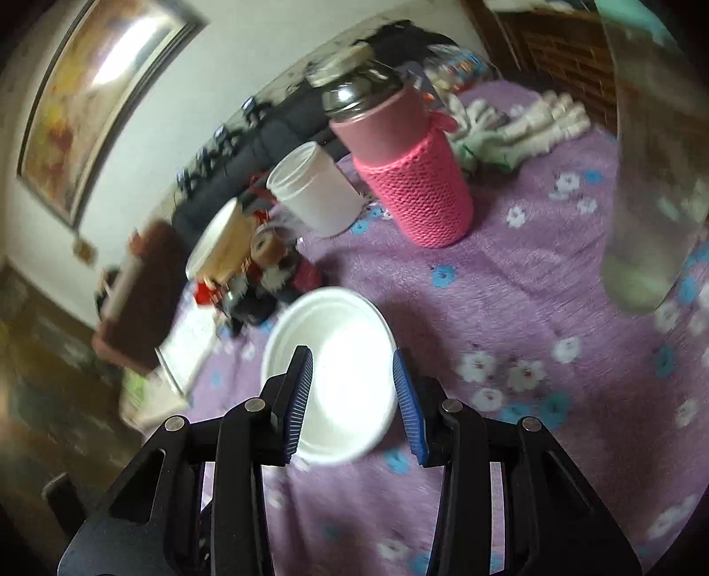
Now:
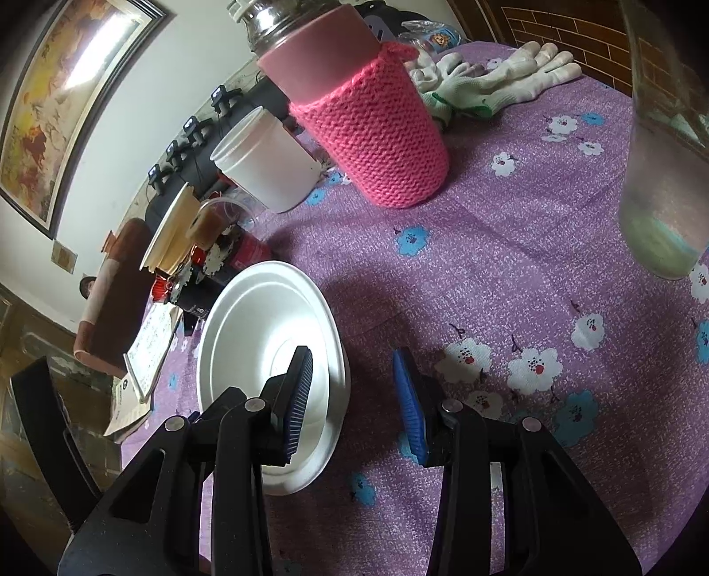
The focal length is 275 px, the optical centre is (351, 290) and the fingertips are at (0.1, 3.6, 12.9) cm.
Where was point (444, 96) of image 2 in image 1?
[472, 148]
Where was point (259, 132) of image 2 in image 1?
[314, 168]
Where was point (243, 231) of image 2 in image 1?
[299, 255]
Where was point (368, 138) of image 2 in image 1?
[417, 198]
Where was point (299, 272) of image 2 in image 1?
[360, 298]
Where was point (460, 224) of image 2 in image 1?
[479, 266]
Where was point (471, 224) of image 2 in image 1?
[487, 267]
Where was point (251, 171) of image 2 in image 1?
[305, 201]
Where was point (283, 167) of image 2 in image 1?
[332, 200]
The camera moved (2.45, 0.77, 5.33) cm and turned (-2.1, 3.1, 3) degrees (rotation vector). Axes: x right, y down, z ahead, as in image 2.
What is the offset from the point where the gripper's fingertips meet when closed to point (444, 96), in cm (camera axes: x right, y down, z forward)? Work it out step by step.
Same point in image 1: (472, 148)
Lens distortion: too large to triangulate
Depth ≈ 18.3 cm
Right of the camera ≈ 8.0 cm
Down from the camera ≈ -16.7 cm
Offset = (right, down, depth) - fingertips = (8.0, -16.7, 18.3) - (0.1, 3.6, 12.9) = (7.9, -20.3, 5.4) cm
If I closed now, would that point be between the fingertips? no
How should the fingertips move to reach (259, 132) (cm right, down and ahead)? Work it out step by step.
Same point in image 1: (314, 168)
Lens distortion: too large to triangulate
Depth ≈ 21.4 cm
Right of the camera ≈ -8.6 cm
Down from the camera ≈ -14.7 cm
Offset = (right, down, depth) - fingertips = (-8.6, -14.7, 21.4) - (0.1, 3.6, 12.9) = (-8.7, -18.3, 8.5) cm
If I closed now, would that point be between the fingertips? no
